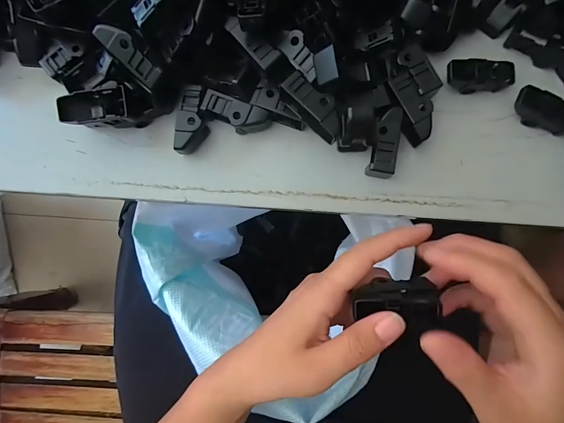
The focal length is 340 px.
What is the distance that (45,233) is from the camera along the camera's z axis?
83.8 centimetres

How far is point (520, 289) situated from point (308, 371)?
11.6 centimetres

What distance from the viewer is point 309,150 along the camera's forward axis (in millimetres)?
255

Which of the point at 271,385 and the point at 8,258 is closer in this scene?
the point at 271,385

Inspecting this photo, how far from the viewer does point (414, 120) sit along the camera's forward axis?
23.1 cm

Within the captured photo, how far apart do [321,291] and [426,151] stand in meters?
0.136

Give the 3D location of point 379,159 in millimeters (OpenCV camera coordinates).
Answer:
(67, -36, 232)

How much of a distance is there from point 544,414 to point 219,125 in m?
0.261

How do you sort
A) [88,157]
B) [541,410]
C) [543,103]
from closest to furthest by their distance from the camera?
[541,410], [543,103], [88,157]

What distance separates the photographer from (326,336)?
20.0 centimetres

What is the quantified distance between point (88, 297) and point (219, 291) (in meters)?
0.659

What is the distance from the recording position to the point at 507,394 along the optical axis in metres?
0.169

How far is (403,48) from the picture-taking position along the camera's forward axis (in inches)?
9.26

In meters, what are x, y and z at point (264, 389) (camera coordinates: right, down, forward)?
(-0.010, 0.103, 0.196)

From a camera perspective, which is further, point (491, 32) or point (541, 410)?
point (491, 32)

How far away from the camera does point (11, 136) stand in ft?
0.884

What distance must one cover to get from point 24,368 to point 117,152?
1.569 feet

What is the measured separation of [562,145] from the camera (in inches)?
9.64

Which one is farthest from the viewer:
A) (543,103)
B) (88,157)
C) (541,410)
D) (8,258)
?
(8,258)

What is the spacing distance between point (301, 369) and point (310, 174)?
0.440ft

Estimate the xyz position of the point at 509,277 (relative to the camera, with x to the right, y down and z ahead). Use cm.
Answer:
(11.3, 3.3, 16.8)

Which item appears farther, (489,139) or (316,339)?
(489,139)

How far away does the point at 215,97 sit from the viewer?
24.2 centimetres
